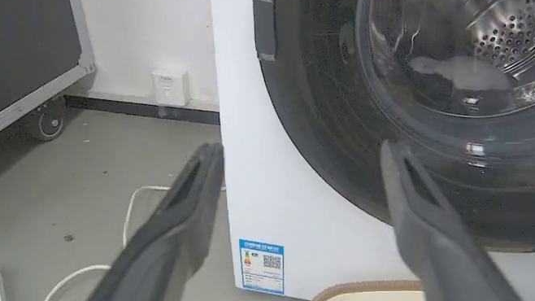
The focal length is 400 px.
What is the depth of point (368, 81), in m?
0.440
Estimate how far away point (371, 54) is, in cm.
43.5
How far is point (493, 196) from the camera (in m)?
0.429
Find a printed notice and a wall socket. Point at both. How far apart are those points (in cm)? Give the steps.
Printed notice: at (262, 255), depth ≈ 59.9 cm
Wall socket: at (167, 80), depth ≈ 112.1 cm
Difference across the image ≈ 46.2 cm
Depth difference = 112.1 - 59.9 = 52.2 cm
Total distance = √(difference across the image² + depth difference²) = √(46.2² + 52.2²) = 69.7 cm
